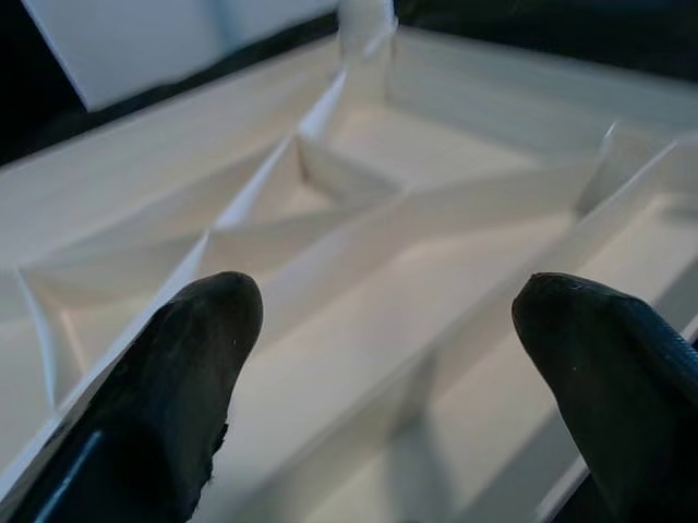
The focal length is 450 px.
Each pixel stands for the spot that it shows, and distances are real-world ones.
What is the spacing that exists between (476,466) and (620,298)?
7.1 centimetres

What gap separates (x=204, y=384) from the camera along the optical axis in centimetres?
7.4

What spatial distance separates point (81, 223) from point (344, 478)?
0.185 meters

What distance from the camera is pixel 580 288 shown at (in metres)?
0.081

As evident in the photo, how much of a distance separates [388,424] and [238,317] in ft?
0.208

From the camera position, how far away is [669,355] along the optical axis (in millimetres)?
64

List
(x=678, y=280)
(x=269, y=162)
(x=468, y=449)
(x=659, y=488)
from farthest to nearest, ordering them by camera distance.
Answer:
1. (x=269, y=162)
2. (x=678, y=280)
3. (x=468, y=449)
4. (x=659, y=488)

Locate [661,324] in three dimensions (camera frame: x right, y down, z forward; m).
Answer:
(0.048, 0.010, 0.069)

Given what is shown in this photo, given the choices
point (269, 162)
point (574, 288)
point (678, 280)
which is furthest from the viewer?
point (269, 162)

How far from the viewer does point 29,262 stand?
0.662 ft

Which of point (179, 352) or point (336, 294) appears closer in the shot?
point (179, 352)

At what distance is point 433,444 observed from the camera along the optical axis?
130mm

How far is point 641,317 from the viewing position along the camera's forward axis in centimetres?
7.0

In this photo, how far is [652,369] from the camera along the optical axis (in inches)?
2.50

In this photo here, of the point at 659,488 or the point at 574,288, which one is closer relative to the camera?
the point at 659,488

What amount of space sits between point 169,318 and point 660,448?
0.245ft

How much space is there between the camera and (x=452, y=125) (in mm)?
254

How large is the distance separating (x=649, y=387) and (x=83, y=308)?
203 millimetres

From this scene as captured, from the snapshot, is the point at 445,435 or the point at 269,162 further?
the point at 269,162

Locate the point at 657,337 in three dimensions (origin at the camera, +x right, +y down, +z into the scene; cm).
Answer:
(4.5, 1.1, 6.6)

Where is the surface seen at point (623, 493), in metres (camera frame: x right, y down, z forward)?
(0.041, 0.036, 0.068)

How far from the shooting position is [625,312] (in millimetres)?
71

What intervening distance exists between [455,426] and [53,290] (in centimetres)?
17.3
